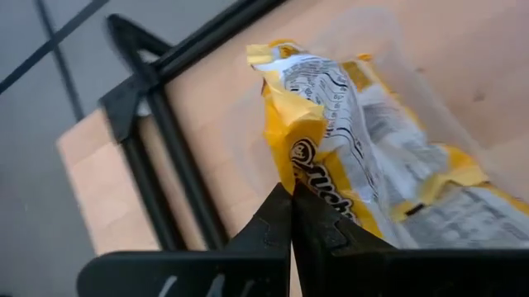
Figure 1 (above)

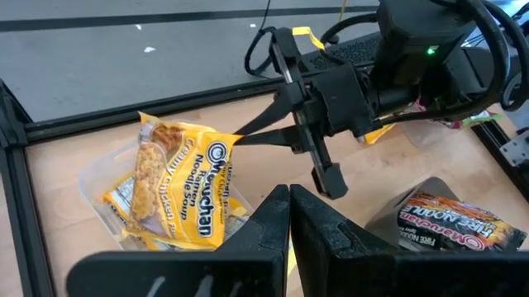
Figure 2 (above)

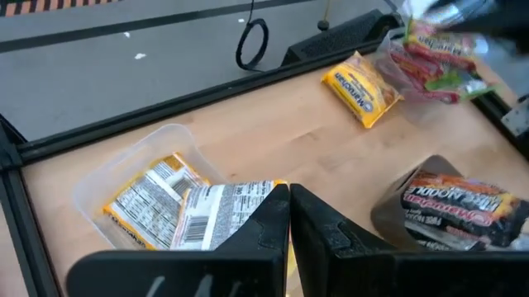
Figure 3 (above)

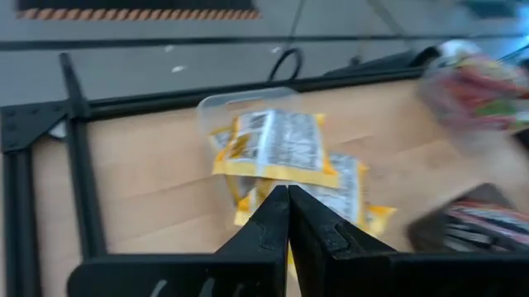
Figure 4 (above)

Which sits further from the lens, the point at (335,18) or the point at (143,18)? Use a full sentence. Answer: Of the point at (143,18) and the point at (335,18), the one sitting further away is the point at (335,18).
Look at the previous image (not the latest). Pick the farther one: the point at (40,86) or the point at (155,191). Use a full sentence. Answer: Checking the point at (40,86) against the point at (155,191), the farther from the camera turns out to be the point at (40,86).
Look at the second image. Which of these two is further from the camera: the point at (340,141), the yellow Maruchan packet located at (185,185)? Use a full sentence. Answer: Of the point at (340,141) and the yellow Maruchan packet located at (185,185), the more distant from the viewpoint is the point at (340,141).
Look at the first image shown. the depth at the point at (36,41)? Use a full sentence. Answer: The point at (36,41) lies at roughly 63.8 inches from the camera.
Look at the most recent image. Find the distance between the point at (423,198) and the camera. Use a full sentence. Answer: Judging by eye, the point at (423,198) is 17.3 inches from the camera.
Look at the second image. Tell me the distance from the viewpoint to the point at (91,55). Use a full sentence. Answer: The point at (91,55) is at a depth of 52.6 inches.
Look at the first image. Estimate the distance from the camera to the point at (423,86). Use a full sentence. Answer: From where the picture was taken, the point at (423,86) is about 9.0 inches away.
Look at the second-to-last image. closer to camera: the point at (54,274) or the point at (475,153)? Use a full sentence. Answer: When the point at (54,274) and the point at (475,153) are compared by distance to the camera, the closer is the point at (54,274).
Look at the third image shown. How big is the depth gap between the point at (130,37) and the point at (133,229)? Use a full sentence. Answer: With the point at (133,229) set to zero depth, the point at (130,37) sits at 46.0 inches.
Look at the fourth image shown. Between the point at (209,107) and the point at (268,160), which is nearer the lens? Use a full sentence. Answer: Looking at the point at (268,160) and the point at (209,107), what sits nearer the lens is the point at (268,160).
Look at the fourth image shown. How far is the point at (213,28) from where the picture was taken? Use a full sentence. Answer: The point at (213,28) has a depth from the camera of 70.8 inches.
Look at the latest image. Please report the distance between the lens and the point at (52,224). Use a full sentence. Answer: Judging by eye, the point at (52,224) is 10.6 inches from the camera.
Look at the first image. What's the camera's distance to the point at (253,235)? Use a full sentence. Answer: The depth of the point at (253,235) is 2.5 inches.
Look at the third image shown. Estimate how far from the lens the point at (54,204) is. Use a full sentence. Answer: The point at (54,204) sits 12.6 inches from the camera.
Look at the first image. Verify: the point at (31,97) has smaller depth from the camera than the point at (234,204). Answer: no
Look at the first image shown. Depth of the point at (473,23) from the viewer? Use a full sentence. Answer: From where the picture was taken, the point at (473,23) is about 8.6 inches away.
